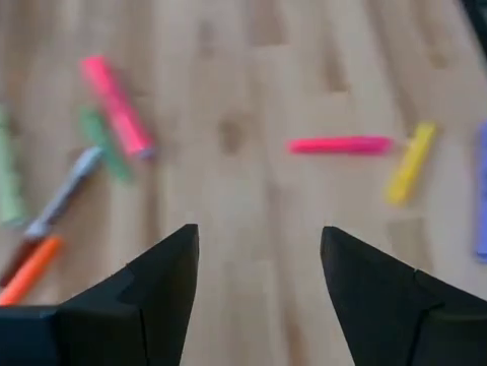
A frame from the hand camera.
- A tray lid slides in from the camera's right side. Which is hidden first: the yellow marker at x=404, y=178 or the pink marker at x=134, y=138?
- the yellow marker
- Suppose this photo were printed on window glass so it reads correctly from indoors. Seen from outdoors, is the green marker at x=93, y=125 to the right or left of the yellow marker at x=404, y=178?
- right
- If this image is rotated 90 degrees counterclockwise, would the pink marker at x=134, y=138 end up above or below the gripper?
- below
